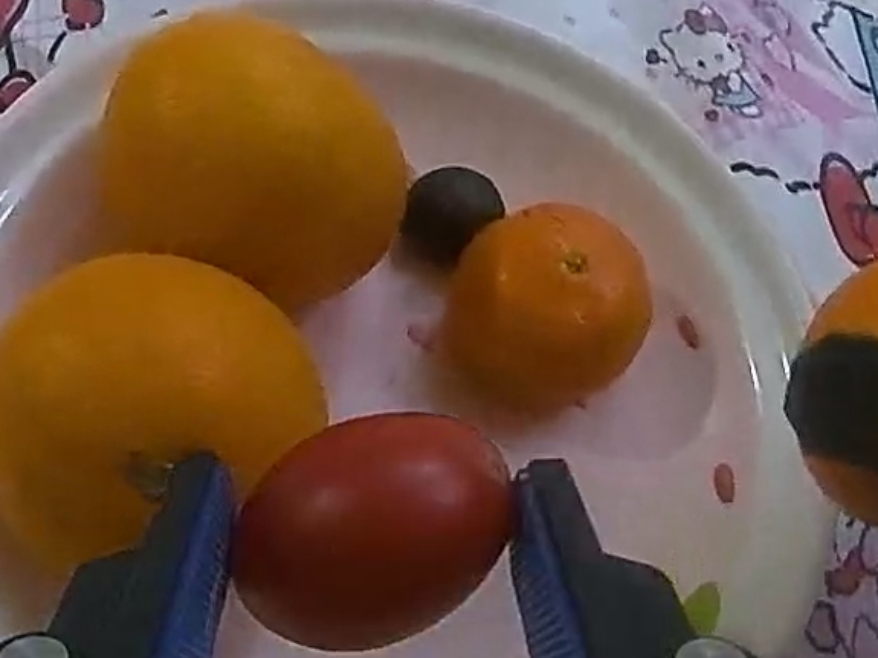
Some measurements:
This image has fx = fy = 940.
A list of the two items meant to run from left to right was accidentally written right to left. Which item heads that mistaken list, the mandarin seen at (548, 309) or the red tomato seen at (373, 553)? the mandarin
Which way would a fan aimed from the mandarin seen at (548, 309) at the red tomato seen at (373, 553) push the air, right or left as seen by the camera? left
Would the red tomato seen at (373, 553) need a longer hook than the mandarin seen at (548, 309) to pull it in to the camera? no
If the gripper always grabs whichever remaining object is closest to the camera, would it grab the red tomato seen at (373, 553) earlier than the dark grape seen at (454, 214)? yes
If you slide a card upward over the picture from the bottom, which of the red tomato seen at (373, 553) or the dark grape seen at (454, 214) disappears sooner? the red tomato
